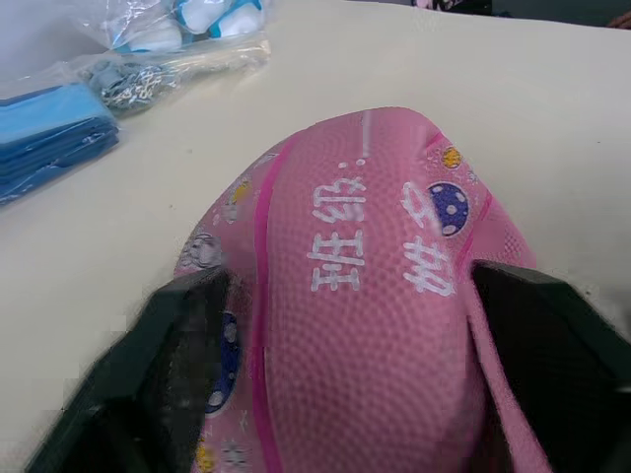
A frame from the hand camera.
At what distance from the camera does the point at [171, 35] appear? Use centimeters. 50.6 cm from the camera.
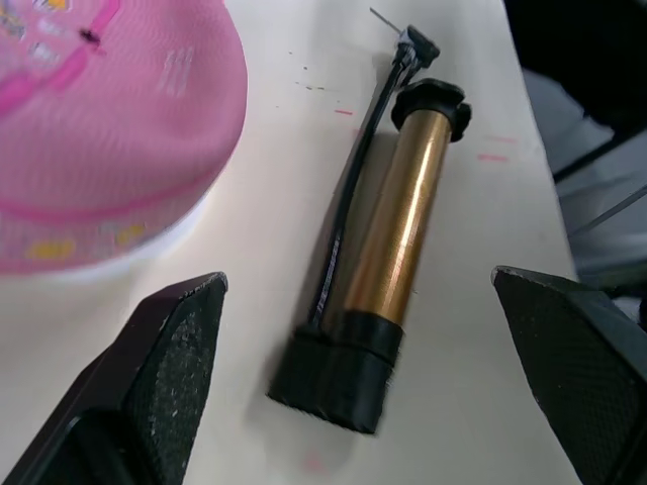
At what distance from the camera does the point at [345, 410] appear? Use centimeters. 14.5 cm from the camera.
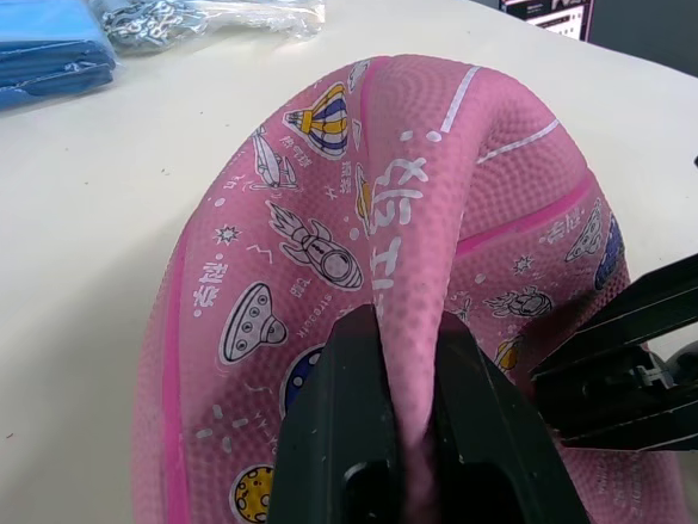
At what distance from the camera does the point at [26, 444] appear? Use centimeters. 17.8 cm from the camera.
